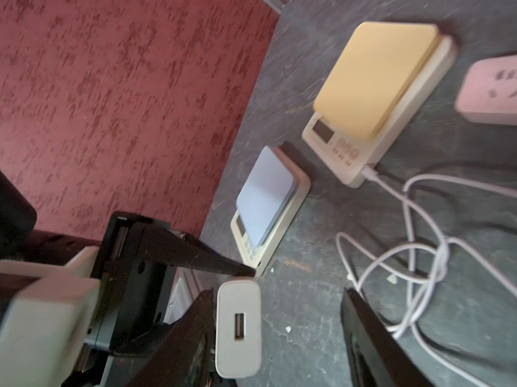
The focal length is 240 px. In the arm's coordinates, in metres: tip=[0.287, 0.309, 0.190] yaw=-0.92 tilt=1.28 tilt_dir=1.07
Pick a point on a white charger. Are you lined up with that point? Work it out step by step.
White charger: at (239, 297)
Where the gripper would land if lowered straight down: (466, 324)
Gap right in the image ≈ -0.056 m
Gap up in the image ≈ 0.010 m
Image right, in the arm's axes = (cos(yaw), sin(yaw)) = (cos(-0.92), sin(-0.92)) = (0.606, -0.796)
Image up, in the arm's axes = (-sin(yaw), cos(yaw)) = (0.796, 0.606)
Move = gap right · image right + gap up · image up = -0.056 · (0.606, -0.796) + 0.010 · (0.796, 0.606) = (-0.026, 0.051) m
Target = tip + move = (0.287, 0.309) + (-0.026, 0.051) = (0.261, 0.360) m
Length of the move = √((-0.026)² + 0.051²) = 0.057 m
Lined up (within 0.02 m)? 0.057 ≥ 0.02, so no
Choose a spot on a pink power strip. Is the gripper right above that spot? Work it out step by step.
Pink power strip: at (506, 94)
Where the gripper would land if lowered straight down: (466, 324)
Gap right in the image ≈ 0.090 m
Gap up in the image ≈ 0.134 m
Image right, in the arm's axes = (cos(yaw), sin(yaw)) = (cos(-0.92), sin(-0.92)) = (0.606, -0.796)
Image up, in the arm's axes = (-sin(yaw), cos(yaw)) = (0.796, 0.606)
Move = gap right · image right + gap up · image up = 0.090 · (0.606, -0.796) + 0.134 · (0.796, 0.606) = (0.161, 0.010) m
Target = tip + move = (0.287, 0.309) + (0.161, 0.010) = (0.448, 0.319) m
Length of the move = √(0.161² + 0.010²) = 0.161 m
Lined up (within 0.02 m)? 0.161 ≥ 0.02, so no
